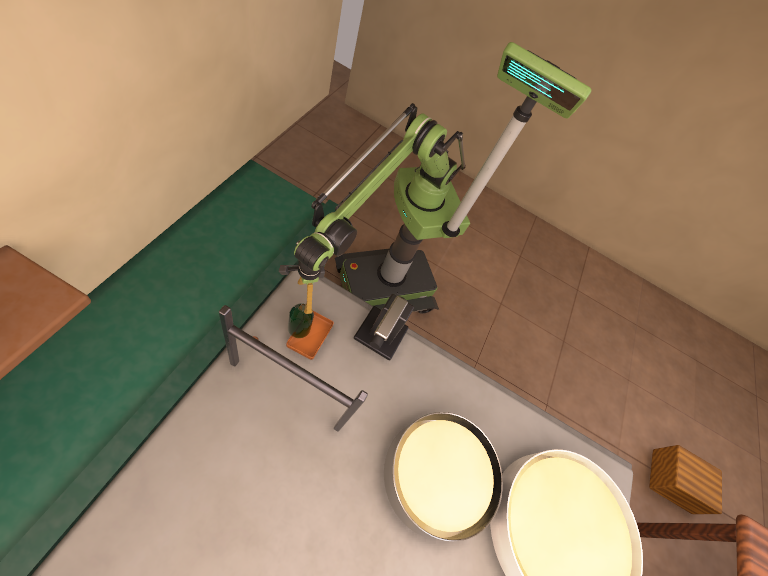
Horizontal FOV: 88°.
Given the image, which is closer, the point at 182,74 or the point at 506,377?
the point at 182,74

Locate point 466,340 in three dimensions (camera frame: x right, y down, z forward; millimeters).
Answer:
(576, 367, 2783)

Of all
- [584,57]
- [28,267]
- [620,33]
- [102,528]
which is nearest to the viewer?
[28,267]

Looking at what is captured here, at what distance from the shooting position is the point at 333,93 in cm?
373.2

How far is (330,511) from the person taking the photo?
1.325 metres

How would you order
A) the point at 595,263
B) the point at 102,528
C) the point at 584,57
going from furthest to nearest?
the point at 595,263 → the point at 584,57 → the point at 102,528

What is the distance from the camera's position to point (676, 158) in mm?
2761

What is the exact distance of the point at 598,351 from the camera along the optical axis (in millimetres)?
3031

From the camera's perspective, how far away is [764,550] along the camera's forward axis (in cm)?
172.8

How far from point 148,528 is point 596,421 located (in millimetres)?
2661

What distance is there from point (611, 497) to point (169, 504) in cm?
153.2

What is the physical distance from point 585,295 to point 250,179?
8.976ft

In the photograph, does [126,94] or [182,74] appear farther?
[182,74]

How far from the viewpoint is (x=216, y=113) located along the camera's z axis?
1563 millimetres

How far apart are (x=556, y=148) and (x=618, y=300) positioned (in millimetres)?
1372

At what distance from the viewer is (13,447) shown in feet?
4.007

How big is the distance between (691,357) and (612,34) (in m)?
2.522

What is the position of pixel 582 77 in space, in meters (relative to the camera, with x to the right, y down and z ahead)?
(1.333, -1.413, 2.674)

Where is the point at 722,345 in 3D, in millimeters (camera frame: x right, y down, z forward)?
(2893, 491, 3404)

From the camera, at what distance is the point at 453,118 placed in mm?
3311

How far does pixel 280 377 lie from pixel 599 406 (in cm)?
235.4

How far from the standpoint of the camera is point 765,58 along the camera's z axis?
7.235 ft

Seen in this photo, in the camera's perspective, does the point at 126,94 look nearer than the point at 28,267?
No
